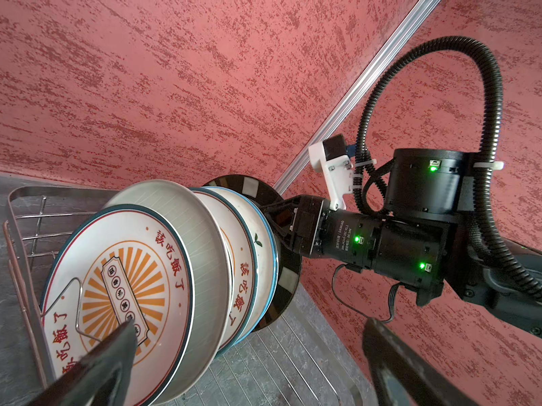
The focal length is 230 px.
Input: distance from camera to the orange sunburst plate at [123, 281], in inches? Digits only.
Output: 8.6
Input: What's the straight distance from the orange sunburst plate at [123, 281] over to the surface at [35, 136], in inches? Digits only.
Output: 11.9
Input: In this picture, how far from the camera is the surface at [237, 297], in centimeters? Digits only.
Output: 25.7
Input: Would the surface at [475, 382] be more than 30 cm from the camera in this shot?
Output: Yes.
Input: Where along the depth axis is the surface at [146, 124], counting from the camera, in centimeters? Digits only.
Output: 41.6
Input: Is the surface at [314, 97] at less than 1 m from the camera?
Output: Yes.
